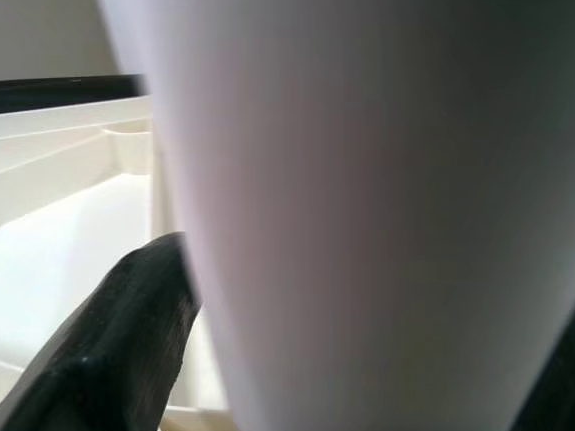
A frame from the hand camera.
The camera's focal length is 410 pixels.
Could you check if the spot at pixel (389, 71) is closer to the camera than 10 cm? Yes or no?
Yes.
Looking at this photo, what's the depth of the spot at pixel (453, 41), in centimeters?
6.1 cm.
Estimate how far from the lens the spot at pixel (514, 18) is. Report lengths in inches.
2.0 in.
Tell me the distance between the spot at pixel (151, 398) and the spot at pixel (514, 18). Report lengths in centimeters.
7.5 cm.
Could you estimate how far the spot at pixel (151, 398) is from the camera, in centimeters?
6.3 cm.
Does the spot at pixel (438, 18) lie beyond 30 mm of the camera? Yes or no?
Yes.
